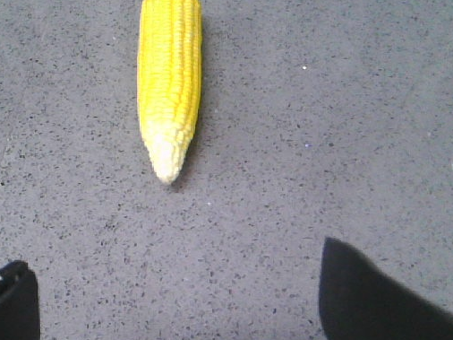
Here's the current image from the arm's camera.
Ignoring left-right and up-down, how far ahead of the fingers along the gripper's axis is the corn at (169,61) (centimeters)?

21.9 cm

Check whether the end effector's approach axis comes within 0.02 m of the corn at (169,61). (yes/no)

No

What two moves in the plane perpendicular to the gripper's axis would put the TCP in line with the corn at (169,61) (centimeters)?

0.7 cm left / 3.2 cm up

